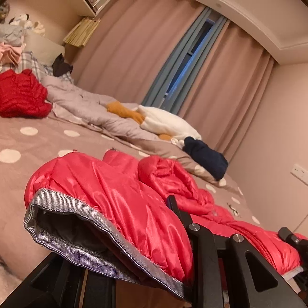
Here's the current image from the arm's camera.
[request] What's the 3D distance the cuff at (x=71, y=234) to the spot at (x=116, y=121)? Reply in plain English.
[reply] About 0.753 m.
[request] What's the camera's distance to the cuff at (x=71, y=234)? Reply in plain English.
[reply] 0.047 m from the camera.
[request] For my depth test, please say which of the spot at (x=121, y=57) and the spot at (x=166, y=150) is the farther object. Reply in plain English.
[reply] That's the spot at (x=121, y=57).
